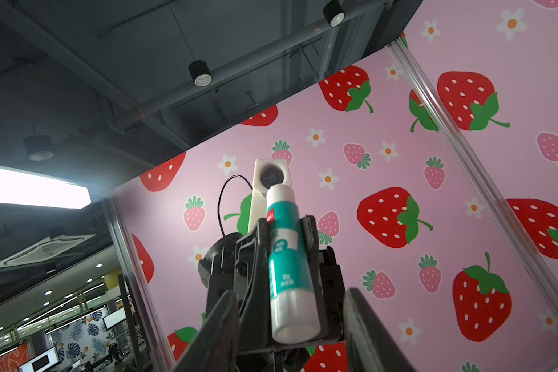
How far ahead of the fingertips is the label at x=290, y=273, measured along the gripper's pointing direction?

13 mm

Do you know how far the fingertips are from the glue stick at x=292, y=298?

4 mm

